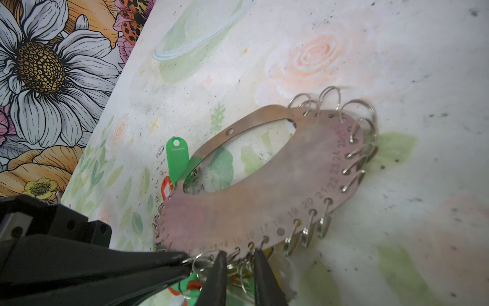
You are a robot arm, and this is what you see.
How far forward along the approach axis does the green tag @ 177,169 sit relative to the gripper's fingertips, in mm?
93 mm
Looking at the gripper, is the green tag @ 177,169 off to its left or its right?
left
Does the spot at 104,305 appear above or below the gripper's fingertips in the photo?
below
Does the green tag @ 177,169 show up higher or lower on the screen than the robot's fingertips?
higher
